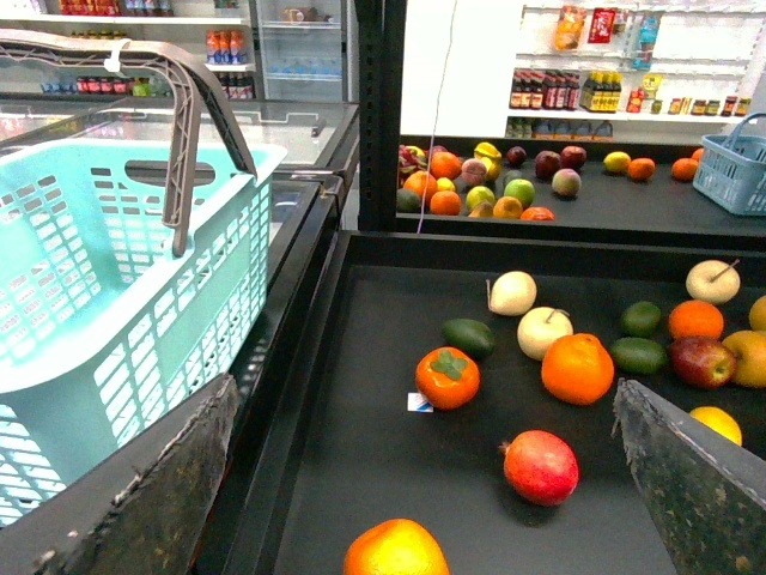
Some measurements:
Q1. A vertical partition drawn in the image halfway between the handle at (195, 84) and the big orange fruit at (397, 548) splits the picture in two. Which part holds the handle: left or right? Format: JSON
A1. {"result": "left"}

Q2. A person stands in front of the camera, facing it. Which of their hands, right or left, is farther from the turquoise basket at (117, 326)? Format: JSON
A2. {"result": "left"}

Q3. Which side of the big orange fruit at (397, 548), left or right in the image, would need padding to protect it from a sideways knock against the handle? Format: JSON
A3. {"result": "left"}

Q4. If a horizontal line swept up the image from its bottom edge, which would it touch first, the handle or the big orange fruit at (397, 548)? Format: JSON
A4. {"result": "the big orange fruit"}

Q5. Suppose you tipped the photo onto its side so its top edge faced right. Which of the big orange fruit at (397, 548) or the handle would sit nearer the left edge? Format: JSON
A5. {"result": "the big orange fruit"}

